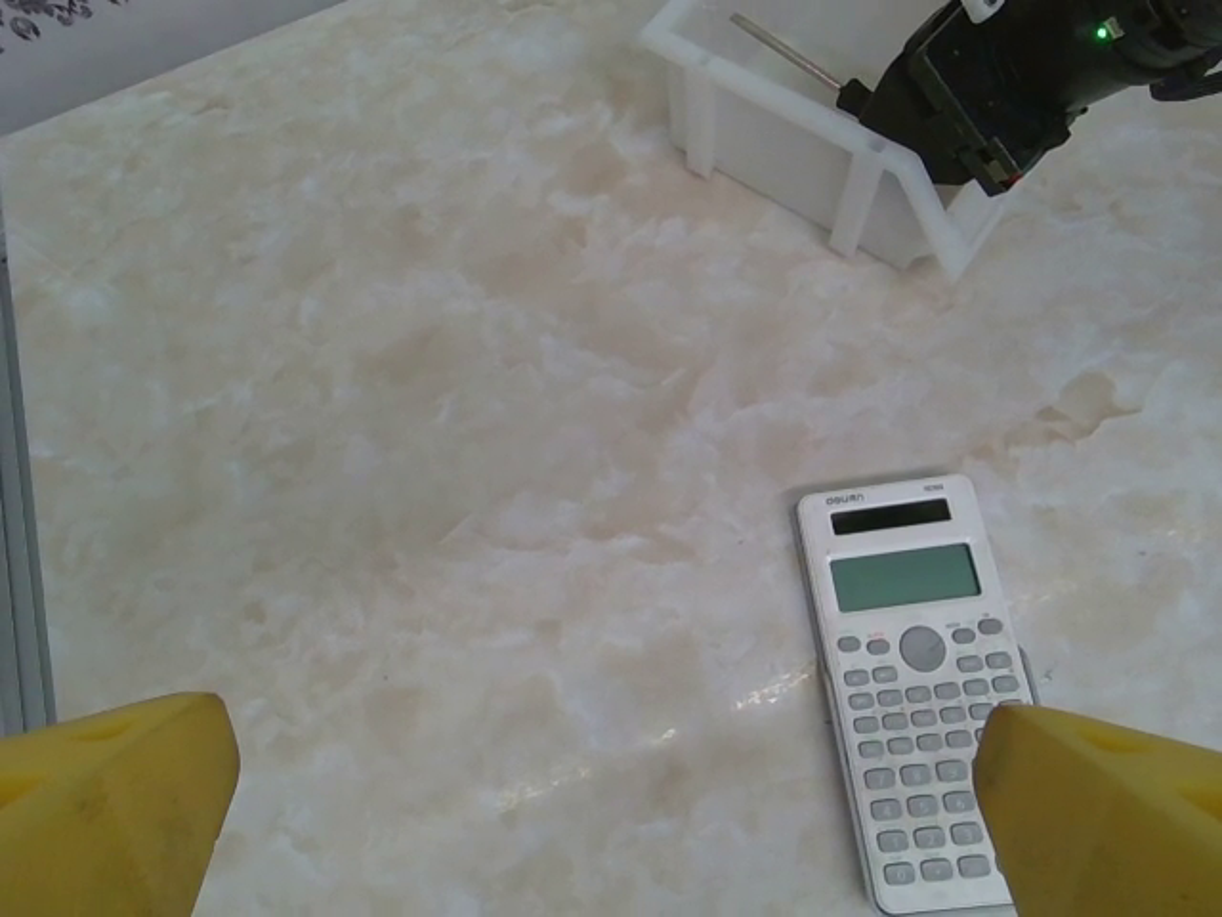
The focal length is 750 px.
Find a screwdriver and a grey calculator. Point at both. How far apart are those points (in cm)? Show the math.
Screwdriver: at (783, 54), depth ≈ 42.9 cm
Grey calculator: at (913, 679), depth ≈ 30.8 cm
Gap across the image ≈ 32.5 cm
Depth gap = 42.9 − 30.8 = 12.1 cm
Total distance = √(gap across the image² + depth gap²) = √(32.5² + 12.1²) = 34.7 cm
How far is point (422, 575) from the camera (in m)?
0.363
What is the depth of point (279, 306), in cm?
42.2
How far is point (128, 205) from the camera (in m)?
0.460
